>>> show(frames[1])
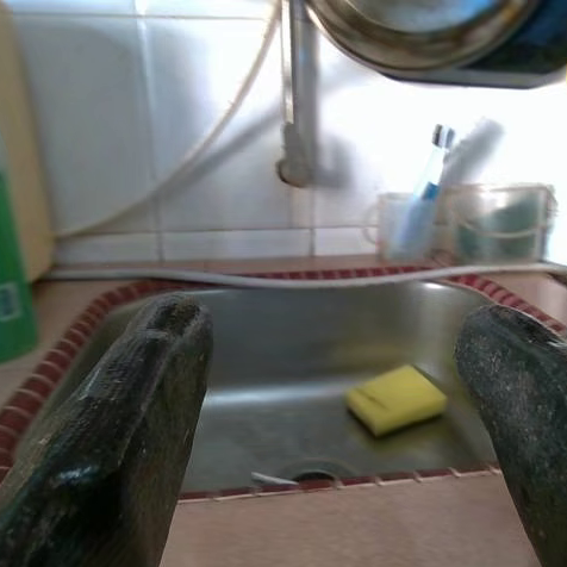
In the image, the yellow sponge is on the right.
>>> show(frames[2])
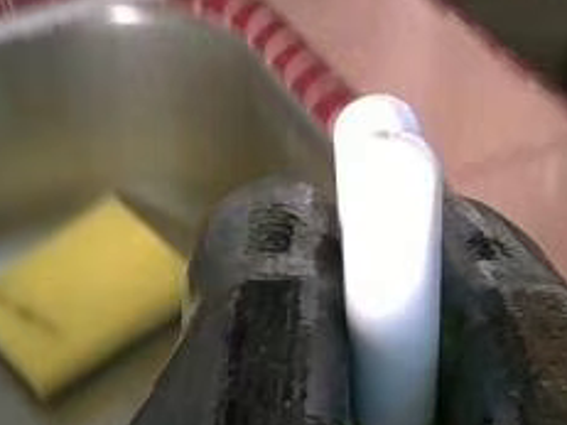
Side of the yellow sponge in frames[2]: left.
